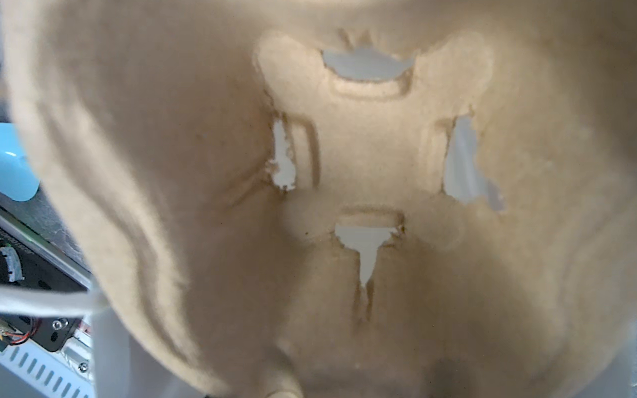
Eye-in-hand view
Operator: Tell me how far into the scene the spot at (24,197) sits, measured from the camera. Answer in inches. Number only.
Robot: 15.3
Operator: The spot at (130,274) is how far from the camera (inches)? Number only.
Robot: 2.7
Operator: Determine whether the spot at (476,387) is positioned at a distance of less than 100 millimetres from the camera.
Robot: yes
